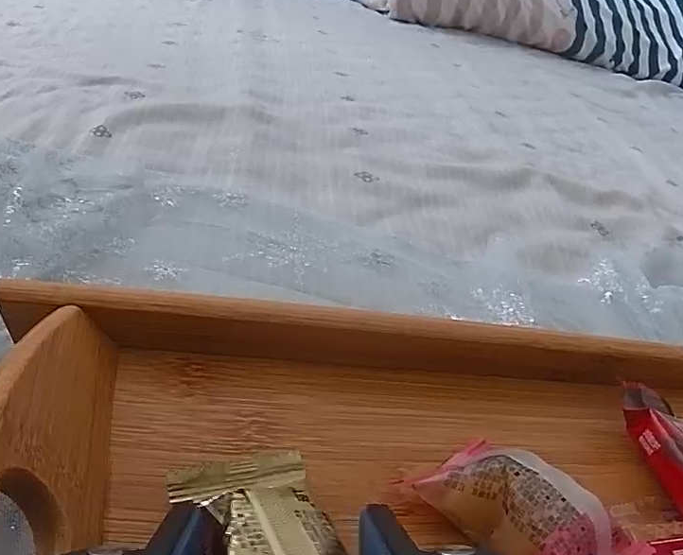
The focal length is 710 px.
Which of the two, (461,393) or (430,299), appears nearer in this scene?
(461,393)

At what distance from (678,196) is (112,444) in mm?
541

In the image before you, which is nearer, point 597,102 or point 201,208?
point 201,208

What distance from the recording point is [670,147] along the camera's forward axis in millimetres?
737

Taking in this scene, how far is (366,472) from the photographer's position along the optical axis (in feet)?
0.657

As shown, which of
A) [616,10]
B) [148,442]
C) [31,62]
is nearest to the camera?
[148,442]

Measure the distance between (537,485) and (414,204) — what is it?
0.229 meters

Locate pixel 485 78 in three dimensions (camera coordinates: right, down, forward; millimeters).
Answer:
(162, -224, 760)

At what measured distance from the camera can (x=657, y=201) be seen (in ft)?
1.733

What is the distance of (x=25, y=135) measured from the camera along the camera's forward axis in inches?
14.17

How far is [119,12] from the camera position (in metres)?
0.664

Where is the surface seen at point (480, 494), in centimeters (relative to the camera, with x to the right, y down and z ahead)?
(3.7, 5.6, 17.8)

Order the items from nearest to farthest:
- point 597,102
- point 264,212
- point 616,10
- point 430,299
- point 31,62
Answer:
point 430,299
point 264,212
point 31,62
point 597,102
point 616,10

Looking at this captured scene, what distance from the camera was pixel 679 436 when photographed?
8.81 inches

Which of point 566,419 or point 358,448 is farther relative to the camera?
point 566,419

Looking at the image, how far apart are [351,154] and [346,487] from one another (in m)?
0.265

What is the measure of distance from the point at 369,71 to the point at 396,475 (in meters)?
0.507

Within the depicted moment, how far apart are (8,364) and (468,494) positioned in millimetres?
125

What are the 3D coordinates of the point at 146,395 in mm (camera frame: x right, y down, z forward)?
(-59, 35, 205)

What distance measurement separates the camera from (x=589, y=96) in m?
0.827

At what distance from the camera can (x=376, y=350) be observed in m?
0.239

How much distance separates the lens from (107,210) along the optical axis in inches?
11.75

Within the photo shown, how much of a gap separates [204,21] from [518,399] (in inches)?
22.52
